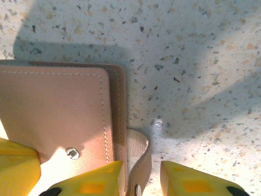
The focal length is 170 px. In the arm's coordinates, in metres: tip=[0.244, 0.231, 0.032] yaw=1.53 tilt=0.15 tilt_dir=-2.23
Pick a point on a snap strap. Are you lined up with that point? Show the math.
Snap strap: pixel (140, 150)
Going straight down, the gripper lands at: (144, 158)
Offset right in the picture ≈ -0.004 m
Offset up in the picture ≈ -0.001 m
Picture right, in the arm's axes = (cos(yaw), sin(yaw)) = (cos(1.53), sin(1.53)) = (0.041, 0.999)
Picture up, in the arm's axes = (-sin(yaw), cos(yaw)) = (-0.999, 0.041)
Move = offset right * picture right + offset up * picture up = -0.004 * (0.041, 0.999) + (-0.001) * (-0.999, 0.041) = (0.001, -0.004) m
Target = tip + move = (0.244, 0.231) + (0.001, -0.004) = (0.245, 0.227) m
Distance to move = sqrt(0.001^2 + (-0.004)^2) = 0.004 m
Lined up (within 0.02 m)? 0.004 < 0.02, so yes
